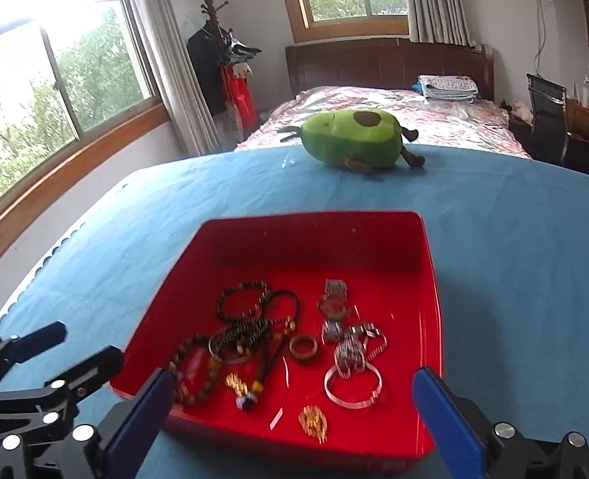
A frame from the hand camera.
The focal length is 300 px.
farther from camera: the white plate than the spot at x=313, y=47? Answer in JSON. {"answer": null}
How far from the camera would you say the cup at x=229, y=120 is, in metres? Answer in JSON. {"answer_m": null}
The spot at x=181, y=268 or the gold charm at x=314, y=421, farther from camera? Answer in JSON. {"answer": "spot at x=181, y=268"}
